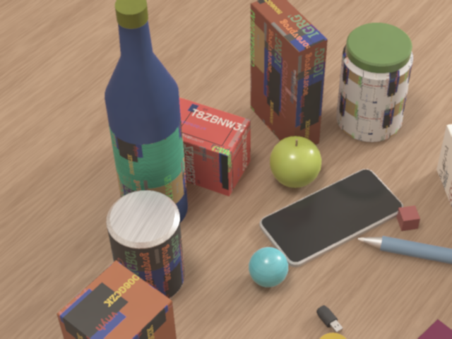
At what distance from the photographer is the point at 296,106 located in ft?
3.554

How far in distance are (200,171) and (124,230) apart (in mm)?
182

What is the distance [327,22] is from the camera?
131.1 cm

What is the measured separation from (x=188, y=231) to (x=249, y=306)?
0.122 m

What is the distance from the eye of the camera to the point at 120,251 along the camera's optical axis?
94.8 centimetres

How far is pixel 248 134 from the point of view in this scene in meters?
1.103

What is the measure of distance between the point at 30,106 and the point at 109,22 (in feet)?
0.611

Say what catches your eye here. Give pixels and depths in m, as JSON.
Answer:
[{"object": "cube", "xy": [408, 218], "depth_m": 1.057}, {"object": "jar", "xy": [373, 81], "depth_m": 1.078}]

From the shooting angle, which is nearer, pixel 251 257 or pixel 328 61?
pixel 251 257

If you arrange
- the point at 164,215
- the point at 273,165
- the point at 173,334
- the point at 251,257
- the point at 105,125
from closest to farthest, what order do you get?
the point at 173,334 < the point at 164,215 < the point at 251,257 < the point at 273,165 < the point at 105,125

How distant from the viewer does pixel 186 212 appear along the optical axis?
1093 millimetres

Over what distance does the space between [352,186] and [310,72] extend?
14.8 centimetres

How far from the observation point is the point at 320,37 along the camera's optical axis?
40.72 inches

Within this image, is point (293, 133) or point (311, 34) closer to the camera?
point (311, 34)

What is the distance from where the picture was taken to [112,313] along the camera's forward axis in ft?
2.558

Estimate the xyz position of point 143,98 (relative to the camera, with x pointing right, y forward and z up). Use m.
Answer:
(-0.081, 0.925, 0.070)

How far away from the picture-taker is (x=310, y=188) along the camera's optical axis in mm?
1114

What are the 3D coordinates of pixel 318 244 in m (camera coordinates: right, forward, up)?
(0.103, 1.051, -0.083)
